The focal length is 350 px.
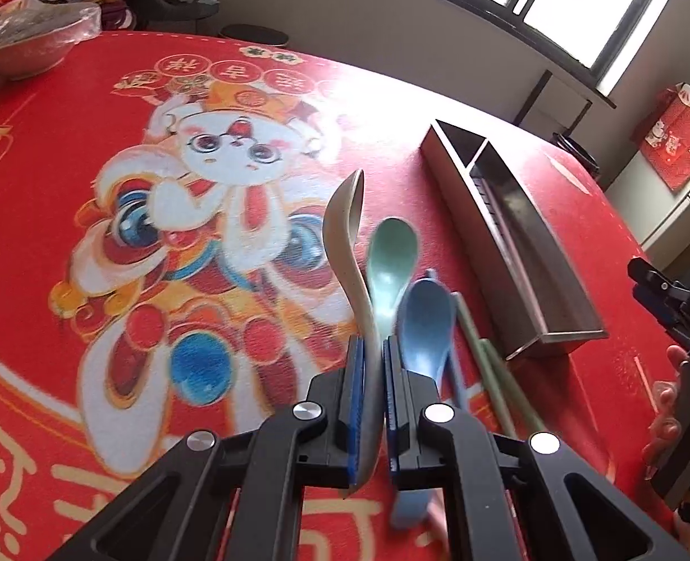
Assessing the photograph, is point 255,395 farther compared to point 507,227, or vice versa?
point 507,227

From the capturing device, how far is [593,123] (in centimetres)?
132.1

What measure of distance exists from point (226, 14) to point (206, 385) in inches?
49.29

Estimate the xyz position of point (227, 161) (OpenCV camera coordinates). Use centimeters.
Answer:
(-9.7, -9.4, 25.7)

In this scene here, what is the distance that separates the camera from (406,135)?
1.273 ft

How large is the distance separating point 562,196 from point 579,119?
1.350 metres

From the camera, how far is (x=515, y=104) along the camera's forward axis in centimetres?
127.0

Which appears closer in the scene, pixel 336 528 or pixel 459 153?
pixel 336 528

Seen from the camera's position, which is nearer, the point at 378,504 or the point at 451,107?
the point at 378,504

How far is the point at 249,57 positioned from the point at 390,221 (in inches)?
14.23

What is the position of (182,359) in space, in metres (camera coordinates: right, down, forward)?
(-0.083, 0.041, 0.159)

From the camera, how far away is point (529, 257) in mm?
308

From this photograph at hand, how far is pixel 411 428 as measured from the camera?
77 mm

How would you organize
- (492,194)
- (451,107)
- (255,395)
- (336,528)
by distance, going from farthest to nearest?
(451,107), (492,194), (255,395), (336,528)

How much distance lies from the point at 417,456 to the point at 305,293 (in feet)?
0.488

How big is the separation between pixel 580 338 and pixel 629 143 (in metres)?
2.034

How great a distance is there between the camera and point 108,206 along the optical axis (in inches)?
7.62

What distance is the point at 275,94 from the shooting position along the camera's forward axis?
1.161 ft

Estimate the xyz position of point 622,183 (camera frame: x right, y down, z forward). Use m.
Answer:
(1.548, -0.519, 1.422)

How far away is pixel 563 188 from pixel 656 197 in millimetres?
1442

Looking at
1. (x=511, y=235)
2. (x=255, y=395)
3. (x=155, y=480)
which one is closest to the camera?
(x=155, y=480)

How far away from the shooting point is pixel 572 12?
0.975 m

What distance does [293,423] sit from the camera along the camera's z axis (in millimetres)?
78
